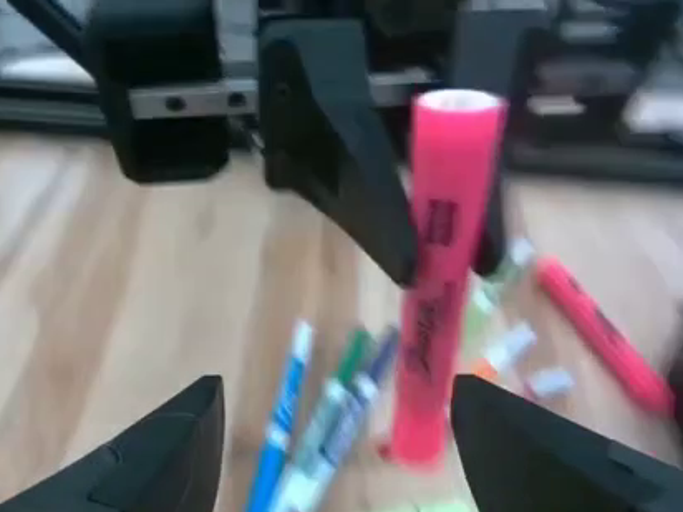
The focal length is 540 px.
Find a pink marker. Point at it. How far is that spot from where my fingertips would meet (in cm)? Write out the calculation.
Where the fingertips would meet: pixel (338, 391), depth ~ 10.9 cm
Pink marker: pixel (644, 383), depth ~ 32.5 cm
Ahead = object depth - fingertip depth = 32.5 - 10.9 = 21.6 cm
Right of the fingertips ~ 20.7 cm
Down from the fingertips ~ 3.2 cm
Distance = sqrt(ahead**2 + right**2 + down**2) = sqrt(21.6**2 + 20.7**2 + 3.2**2) = 30.1 cm
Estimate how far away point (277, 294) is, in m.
0.378
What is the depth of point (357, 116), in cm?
14.6
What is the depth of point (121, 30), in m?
0.153
